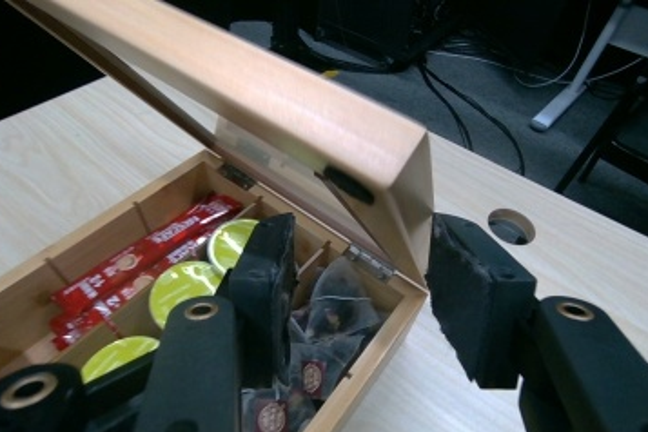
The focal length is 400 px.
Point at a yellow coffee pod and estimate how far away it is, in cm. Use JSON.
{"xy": [191, 280], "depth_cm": 26.9}
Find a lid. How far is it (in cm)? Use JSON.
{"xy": [356, 144], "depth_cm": 7.3}
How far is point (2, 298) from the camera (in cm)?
25.8
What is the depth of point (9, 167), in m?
0.427
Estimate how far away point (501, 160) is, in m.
1.460
